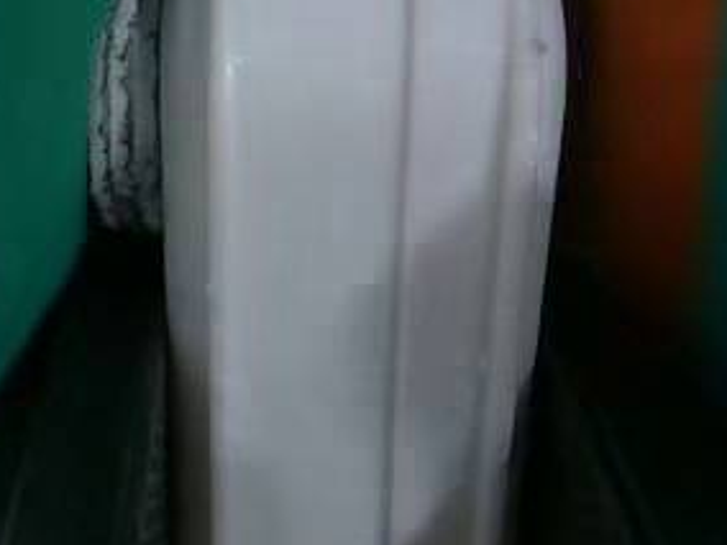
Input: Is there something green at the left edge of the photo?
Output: Yes, there is.
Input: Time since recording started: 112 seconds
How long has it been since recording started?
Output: It has been 112 seconds since recording started.
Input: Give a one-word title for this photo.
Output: Closeup
Input: Say the depth of the point @ x=367, y=354.
Output: Approximately 7.0 centimetres.
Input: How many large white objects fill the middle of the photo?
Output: There is one large white object in the middle.
